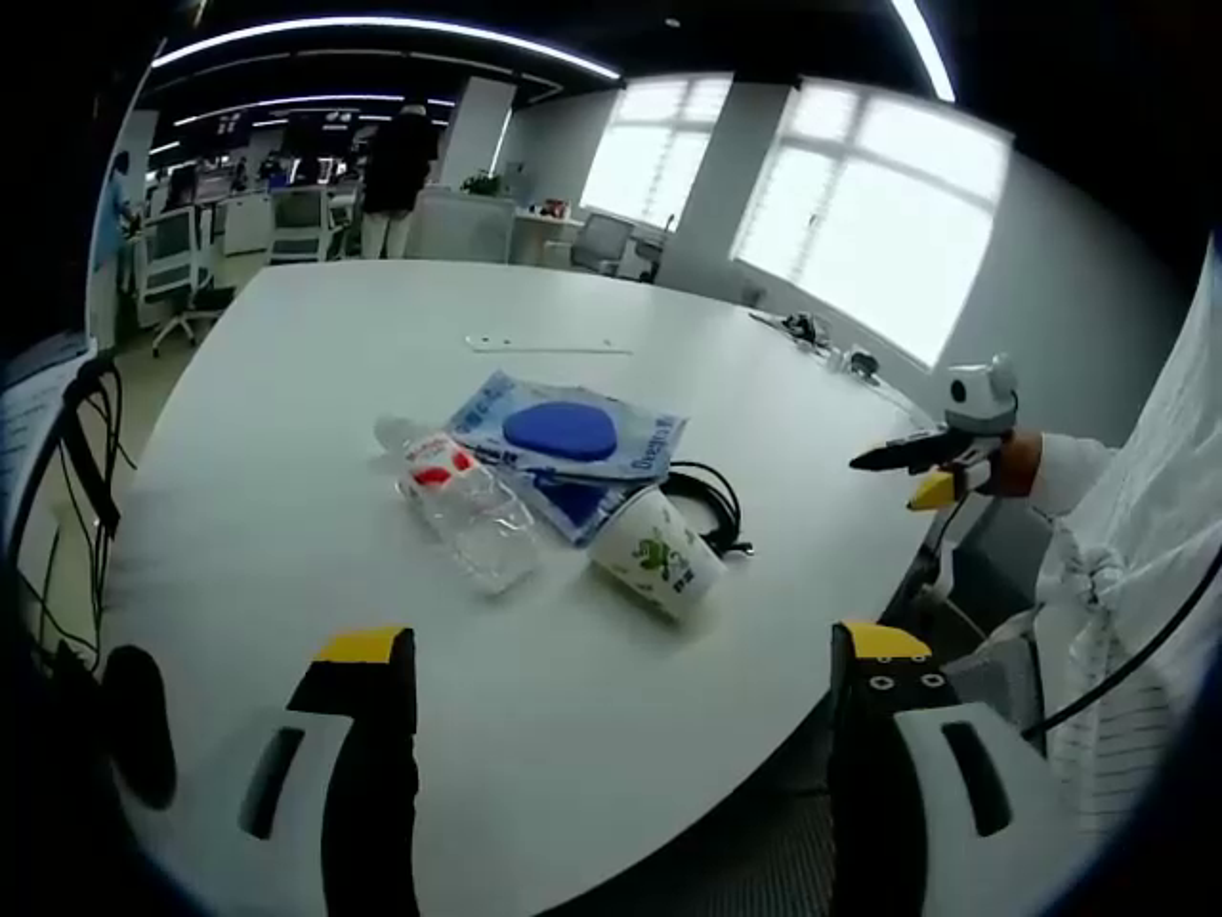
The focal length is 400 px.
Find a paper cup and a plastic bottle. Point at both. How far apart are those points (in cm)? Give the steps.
Paper cup: at (646, 545), depth ≈ 26.4 cm
Plastic bottle: at (482, 520), depth ≈ 24.9 cm
Difference across the image ≈ 10.9 cm
Depth difference = 26.4 − 24.9 = 1.5 cm
Straight-line distance = √(difference across the image² + depth difference²) = √(10.9² + 1.5²) = 11.0 cm
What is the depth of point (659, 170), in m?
3.150
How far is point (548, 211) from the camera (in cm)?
325.9
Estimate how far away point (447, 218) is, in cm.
134.0
